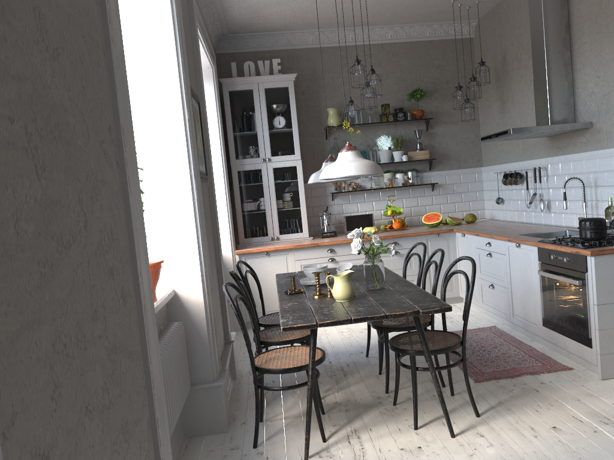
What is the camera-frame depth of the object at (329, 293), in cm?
329.0
